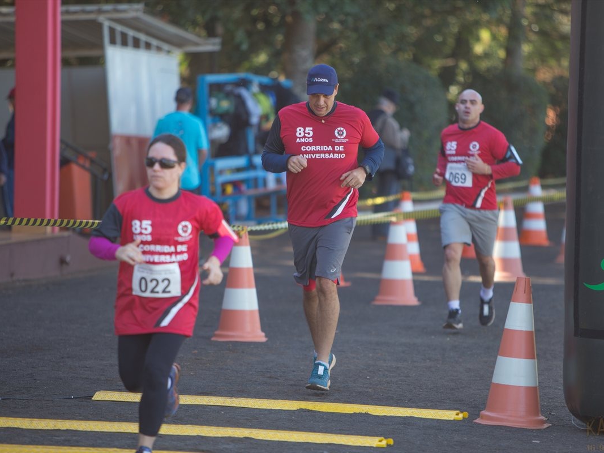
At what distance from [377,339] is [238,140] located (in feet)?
61.2

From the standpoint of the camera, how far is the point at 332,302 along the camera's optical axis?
14.3 m

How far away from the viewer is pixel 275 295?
24032mm

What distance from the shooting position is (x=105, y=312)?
825 inches

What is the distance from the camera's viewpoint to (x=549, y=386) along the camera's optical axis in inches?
576

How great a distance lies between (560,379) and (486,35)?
5817 centimetres

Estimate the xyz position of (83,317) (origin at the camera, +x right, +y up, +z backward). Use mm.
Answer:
(-2016, -844, -20180)

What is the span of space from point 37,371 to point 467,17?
138 ft

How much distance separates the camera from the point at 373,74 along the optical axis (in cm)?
4962

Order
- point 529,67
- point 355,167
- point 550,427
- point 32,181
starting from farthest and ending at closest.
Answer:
point 529,67
point 32,181
point 355,167
point 550,427

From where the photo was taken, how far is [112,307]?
21.7 metres

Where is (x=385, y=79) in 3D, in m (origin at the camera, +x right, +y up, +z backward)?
(1.87, 3.31, -49.21)

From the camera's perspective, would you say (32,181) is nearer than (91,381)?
No

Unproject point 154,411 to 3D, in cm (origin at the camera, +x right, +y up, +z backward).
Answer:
(-67, -84, -991)

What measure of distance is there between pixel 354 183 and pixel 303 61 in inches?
1242

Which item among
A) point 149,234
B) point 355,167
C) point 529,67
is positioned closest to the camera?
point 149,234

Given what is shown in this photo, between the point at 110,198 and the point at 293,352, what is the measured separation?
19564mm

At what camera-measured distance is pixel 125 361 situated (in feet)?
34.2

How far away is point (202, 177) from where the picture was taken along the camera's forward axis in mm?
34694

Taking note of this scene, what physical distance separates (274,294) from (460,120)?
518 cm

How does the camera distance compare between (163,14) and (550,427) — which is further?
(163,14)

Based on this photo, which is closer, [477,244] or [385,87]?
[477,244]

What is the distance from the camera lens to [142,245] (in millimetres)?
10206
